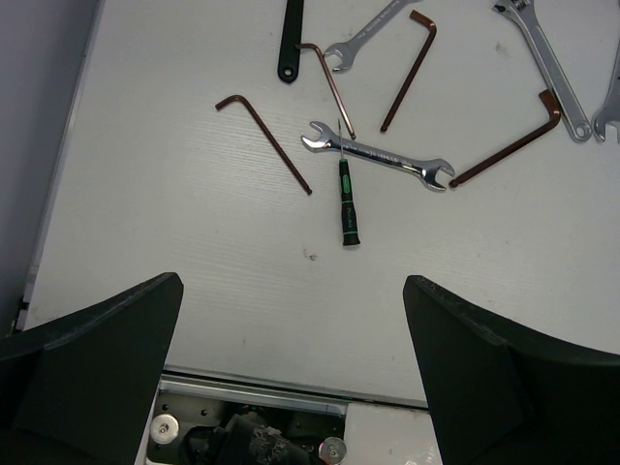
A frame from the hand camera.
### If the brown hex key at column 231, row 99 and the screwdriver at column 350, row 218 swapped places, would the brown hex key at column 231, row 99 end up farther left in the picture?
No

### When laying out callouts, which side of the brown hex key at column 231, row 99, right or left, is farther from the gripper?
Left

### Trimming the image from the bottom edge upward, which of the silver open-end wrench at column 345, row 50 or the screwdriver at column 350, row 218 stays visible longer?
The silver open-end wrench

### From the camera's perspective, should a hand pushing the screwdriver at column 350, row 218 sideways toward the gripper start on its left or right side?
Right

